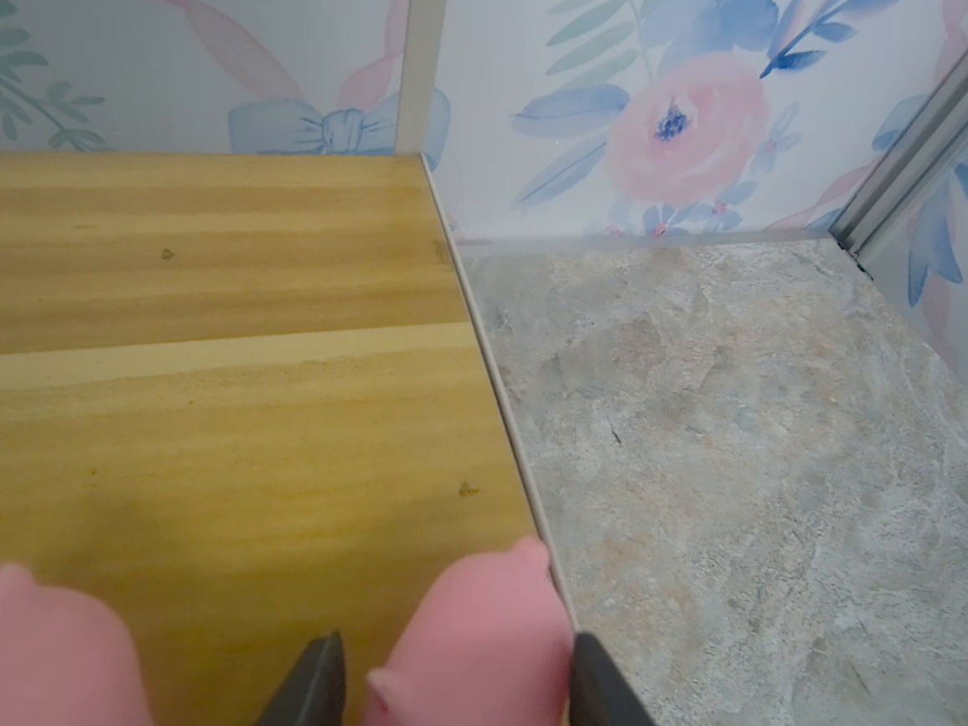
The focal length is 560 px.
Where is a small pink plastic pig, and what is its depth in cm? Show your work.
Pixel: (471, 682)
Endpoints: (368, 682), (566, 688)
Size in the image = √((566 - 368)² + (688 - 682)²) = 198 px
Actual size ≈ 2.9 cm
Depth = focal length × actual size / size in the image = 560 × 2.9 / 198 = 8.2 cm
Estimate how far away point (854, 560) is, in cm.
32.8
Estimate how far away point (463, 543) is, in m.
0.126
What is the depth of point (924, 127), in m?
0.492
